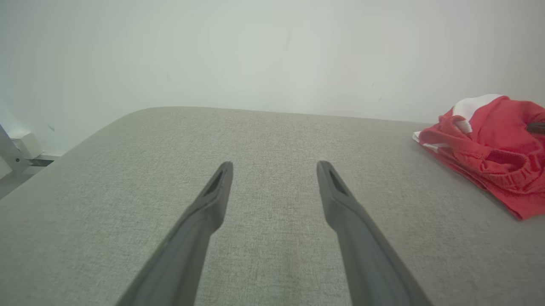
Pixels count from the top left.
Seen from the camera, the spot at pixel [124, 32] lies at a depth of 53 centimeters.
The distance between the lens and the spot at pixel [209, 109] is 45 centimeters.
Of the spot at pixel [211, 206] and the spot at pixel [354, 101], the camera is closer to the spot at pixel [211, 206].
